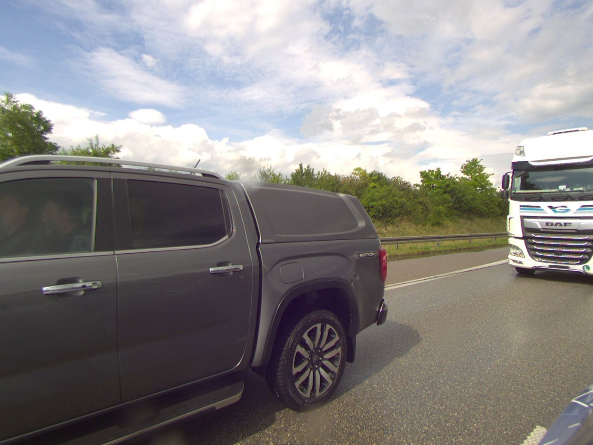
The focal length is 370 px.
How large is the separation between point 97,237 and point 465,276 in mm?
9907

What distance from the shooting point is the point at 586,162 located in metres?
9.20

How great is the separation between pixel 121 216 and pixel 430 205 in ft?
111

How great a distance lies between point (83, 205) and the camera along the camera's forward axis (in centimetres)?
222

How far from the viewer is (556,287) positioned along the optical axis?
843 cm

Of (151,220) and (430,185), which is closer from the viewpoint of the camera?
(151,220)

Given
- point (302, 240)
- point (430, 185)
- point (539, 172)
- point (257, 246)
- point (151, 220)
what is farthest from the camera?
point (430, 185)

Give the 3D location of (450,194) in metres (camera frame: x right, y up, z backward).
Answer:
(15.32, 2.66, -37.15)

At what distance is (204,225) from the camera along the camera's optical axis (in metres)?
2.41

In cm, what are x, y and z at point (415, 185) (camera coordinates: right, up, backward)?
(1082, 329, -3389)

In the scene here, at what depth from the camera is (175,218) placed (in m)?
2.28

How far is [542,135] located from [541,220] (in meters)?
2.24

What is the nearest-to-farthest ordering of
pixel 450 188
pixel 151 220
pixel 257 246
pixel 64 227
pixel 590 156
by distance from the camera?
pixel 64 227
pixel 151 220
pixel 257 246
pixel 590 156
pixel 450 188

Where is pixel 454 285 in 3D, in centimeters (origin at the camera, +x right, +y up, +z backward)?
(369, -141, -873)

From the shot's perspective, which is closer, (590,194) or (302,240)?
(302,240)

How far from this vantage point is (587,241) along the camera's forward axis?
357 inches

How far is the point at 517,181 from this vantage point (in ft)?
34.2

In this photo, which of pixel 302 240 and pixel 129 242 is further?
pixel 302 240

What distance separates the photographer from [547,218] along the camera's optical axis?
967cm

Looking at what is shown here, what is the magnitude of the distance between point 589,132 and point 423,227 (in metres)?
21.7

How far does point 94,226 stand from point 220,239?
2.71ft

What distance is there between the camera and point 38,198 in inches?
78.2

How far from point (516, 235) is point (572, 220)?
133 centimetres
